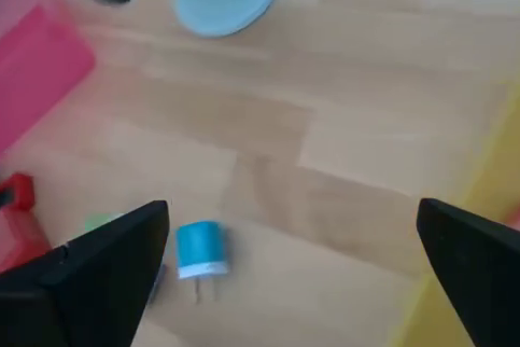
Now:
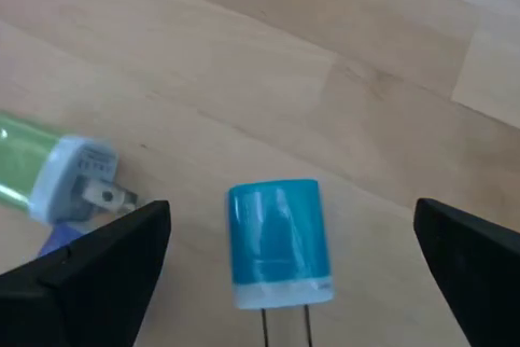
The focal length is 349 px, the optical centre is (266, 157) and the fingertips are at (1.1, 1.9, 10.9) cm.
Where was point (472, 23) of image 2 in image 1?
[307, 118]
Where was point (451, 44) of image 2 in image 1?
[294, 133]
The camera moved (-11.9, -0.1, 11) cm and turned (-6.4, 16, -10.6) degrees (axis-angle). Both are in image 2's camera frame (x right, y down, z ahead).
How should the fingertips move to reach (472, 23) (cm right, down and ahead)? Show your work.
Match in image 1: (307, 118)
Lens distortion: small
Corrected for the turn = (307, 118) rotated by (6.4, -16, 10.6) degrees = (220, 77)
Disparity in x = 220 - 472 = -252 px
Pixels from centre = 220 - 266 = -46 px
Depth = (focal length × move right - pixels from centre × move ahead) / disparity = (349 × (-11.9) - (-46) × 11) / (-252) = (-4153.1 - (-506)) / (-252) = -3647.1 / (-252) = 14.5 cm
Right of the camera = (x - centre x) × depth / focal length = (472 - 266) × 14.5 / 349 = 8.6 cm
Down from the camera = (y - centre y) × depth / focal length = (23 - 157) × 14.5 / 349 = -5.6 cm
From the fingertips = (right, down, depth) - fingertips = (8.6, -5.6, 14.5) - (1.1, 1.9, 10.9) = (7.5, -7.5, 3.6) cm
If I closed now, would that point be between the fingertips? no
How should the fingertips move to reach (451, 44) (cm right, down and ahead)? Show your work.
Match in image 1: (294, 133)
Lens distortion: small
Corrected for the turn = (294, 133) rotated by (6.4, -16, 10.6) degrees = (204, 89)
Disparity in x = 204 - 451 = -247 px
Pixels from centre = 204 - 266 = -62 px
Depth = (focal length × move right - pixels from centre × move ahead) / disparity = (349 × (-11.9) - (-62) × 11) / (-247) = (-4153.1 - (-682)) / (-247) = -3471.1 / (-247) = 14.1 cm
Right of the camera = (x - centre x) × depth / focal length = (451 - 266) × 14.1 / 349 = 7.5 cm
Down from the camera = (y - centre y) × depth / focal length = (44 - 157) × 14.1 / 349 = -4.6 cm
From the fingertips = (right, down, depth) - fingertips = (7.5, -4.6, 14.1) - (1.1, 1.9, 10.9) = (6.4, -6.5, 3.2) cm
If I closed now, would that point be between the fingertips? no
